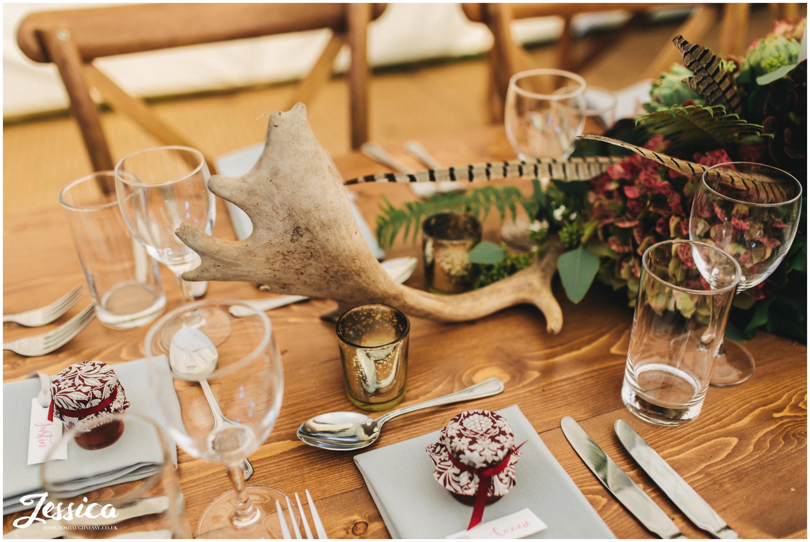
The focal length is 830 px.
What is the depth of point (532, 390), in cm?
75.8
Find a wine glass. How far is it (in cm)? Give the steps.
Pixel: (225, 409)
Edge pixels: (207, 300), (246, 537)
Apparent size = √((246 - 207)² + (537 - 300)²) = 240 px
Physical size ≈ 17.2 cm
Depth = focal length · physical size / apparent size = 830 · 17.2 / 240 = 59.5 cm
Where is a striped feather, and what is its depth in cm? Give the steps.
Pixel: (504, 171)
Edge pixels: (343, 183), (620, 159)
Apparent size = √((620 - 343)² + (183 - 159)²) = 278 px
Physical size ≈ 27.4 cm
Depth = focal length · physical size / apparent size = 830 · 27.4 / 278 = 81.8 cm
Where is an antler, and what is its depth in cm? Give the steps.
Pixel: (331, 240)
Edge pixels: (208, 185), (561, 324)
Apparent size = √((561 - 208)² + (324 - 185)²) = 379 px
Physical size ≈ 33.5 cm
Depth = focal length · physical size / apparent size = 830 · 33.5 / 379 = 73.4 cm
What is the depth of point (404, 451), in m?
0.685
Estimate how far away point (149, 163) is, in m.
0.842
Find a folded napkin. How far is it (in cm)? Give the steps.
Pixel: (449, 517)
Edge pixels: (367, 483), (588, 502)
Apparent size = √((588 - 367)² + (502 - 483)²) = 222 px
Physical size ≈ 17.4 cm
Depth = focal length · physical size / apparent size = 830 · 17.4 / 222 = 65.1 cm
